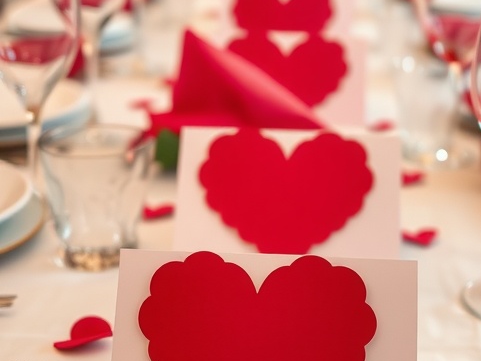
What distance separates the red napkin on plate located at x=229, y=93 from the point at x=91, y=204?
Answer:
~0.21 m
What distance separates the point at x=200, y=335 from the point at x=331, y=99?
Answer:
~0.52 m
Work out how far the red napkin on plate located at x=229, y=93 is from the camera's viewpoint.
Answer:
~1.51 m
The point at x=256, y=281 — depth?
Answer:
~1.14 m
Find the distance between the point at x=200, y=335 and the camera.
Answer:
~1.13 m
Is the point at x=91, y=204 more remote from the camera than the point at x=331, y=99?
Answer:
No
